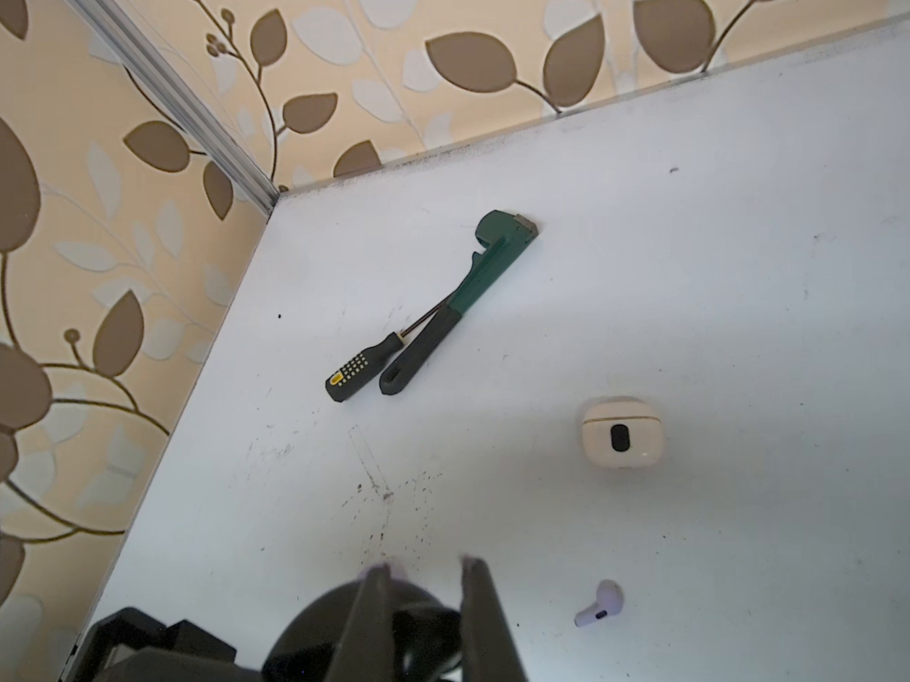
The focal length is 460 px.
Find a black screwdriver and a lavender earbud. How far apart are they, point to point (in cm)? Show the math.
Black screwdriver: pixel (369, 362), depth: about 47.2 cm
Lavender earbud: pixel (610, 599), depth: about 29.6 cm
Offset across the image: about 21.9 cm
Depth offset = 47.2 - 29.6 = 17.6 cm
Straight-line distance = sqrt(offset across the image^2 + depth offset^2) = sqrt(21.9^2 + 17.6^2) = 28.1 cm
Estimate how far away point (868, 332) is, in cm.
31.3
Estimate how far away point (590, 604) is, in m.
0.306
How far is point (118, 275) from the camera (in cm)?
61.7
